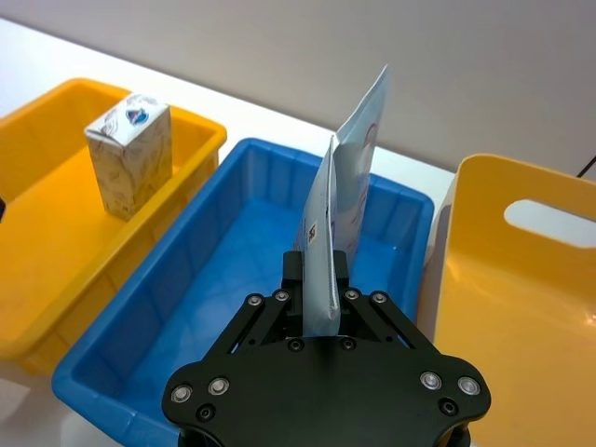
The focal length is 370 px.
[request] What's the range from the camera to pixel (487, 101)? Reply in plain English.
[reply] 37.7 centimeters, roughly.
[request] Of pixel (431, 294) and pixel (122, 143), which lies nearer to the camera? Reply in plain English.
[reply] Pixel (431, 294) sits closer.
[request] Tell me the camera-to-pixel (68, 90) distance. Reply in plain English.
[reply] It's roughly 36.0 centimeters from the lens.
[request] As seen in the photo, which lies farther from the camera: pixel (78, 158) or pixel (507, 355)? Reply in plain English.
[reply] I'd go with pixel (78, 158).
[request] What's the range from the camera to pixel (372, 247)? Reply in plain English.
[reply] Its depth is about 35.3 centimeters.
